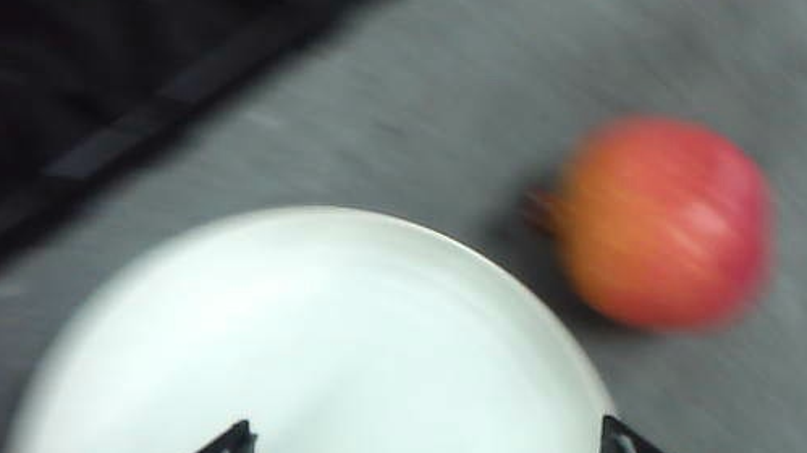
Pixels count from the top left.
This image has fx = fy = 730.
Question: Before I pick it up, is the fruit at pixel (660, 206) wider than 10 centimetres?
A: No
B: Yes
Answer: A

